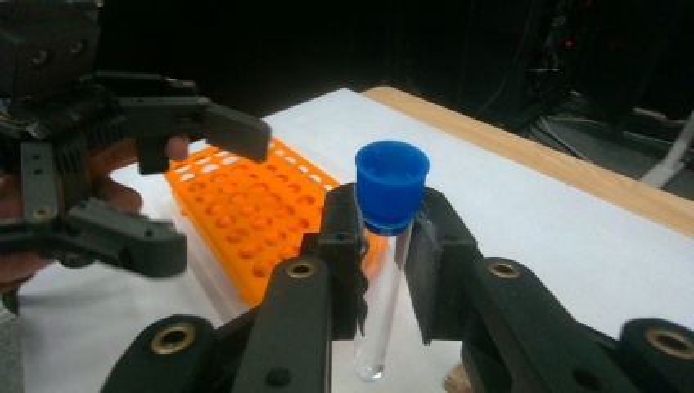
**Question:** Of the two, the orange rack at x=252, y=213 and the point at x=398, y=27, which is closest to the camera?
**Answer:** The orange rack at x=252, y=213

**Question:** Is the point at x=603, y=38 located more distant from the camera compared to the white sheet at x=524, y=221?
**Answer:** Yes

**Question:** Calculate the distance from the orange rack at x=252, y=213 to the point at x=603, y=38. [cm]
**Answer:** Around 199 cm

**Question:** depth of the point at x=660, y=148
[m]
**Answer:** Around 1.54 m

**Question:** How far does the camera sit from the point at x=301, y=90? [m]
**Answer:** Around 1.38 m

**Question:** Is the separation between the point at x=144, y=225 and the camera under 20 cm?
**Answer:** Yes

